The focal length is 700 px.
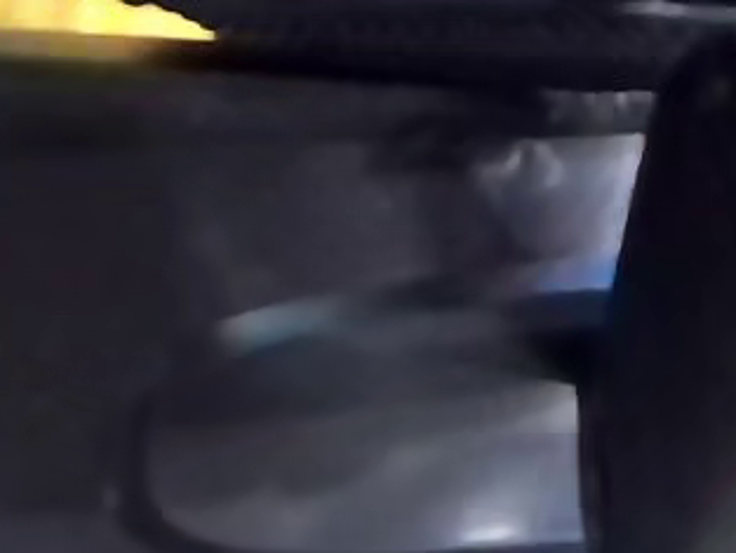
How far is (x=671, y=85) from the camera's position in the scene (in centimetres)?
5.9

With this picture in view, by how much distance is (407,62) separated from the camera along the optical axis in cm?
7.5

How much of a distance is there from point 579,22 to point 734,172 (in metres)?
0.018

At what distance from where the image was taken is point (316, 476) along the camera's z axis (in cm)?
12.2

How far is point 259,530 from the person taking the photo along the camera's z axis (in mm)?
127

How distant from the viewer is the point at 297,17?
61 millimetres

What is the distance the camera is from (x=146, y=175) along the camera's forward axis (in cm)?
15.2

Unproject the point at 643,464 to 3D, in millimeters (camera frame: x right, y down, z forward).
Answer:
(28, 19, 69)

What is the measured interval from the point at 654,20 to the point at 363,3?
24mm

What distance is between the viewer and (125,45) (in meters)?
0.172

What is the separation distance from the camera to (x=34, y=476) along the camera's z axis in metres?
0.143

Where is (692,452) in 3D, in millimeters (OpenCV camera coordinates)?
(29, 16, 61)

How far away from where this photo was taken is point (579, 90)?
0.097 m

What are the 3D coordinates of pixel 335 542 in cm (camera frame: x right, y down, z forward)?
(-0.4, 4.3, 12.1)
